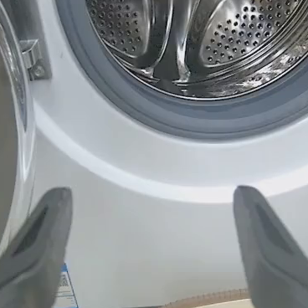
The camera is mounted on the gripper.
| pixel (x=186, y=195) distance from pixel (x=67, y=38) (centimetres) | 23 |
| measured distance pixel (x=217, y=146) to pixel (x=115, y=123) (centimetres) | 12 |
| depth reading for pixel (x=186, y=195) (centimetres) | 52 |
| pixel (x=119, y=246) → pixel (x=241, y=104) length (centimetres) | 25 |
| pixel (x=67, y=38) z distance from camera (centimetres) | 43 |
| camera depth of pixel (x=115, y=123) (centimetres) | 47 |
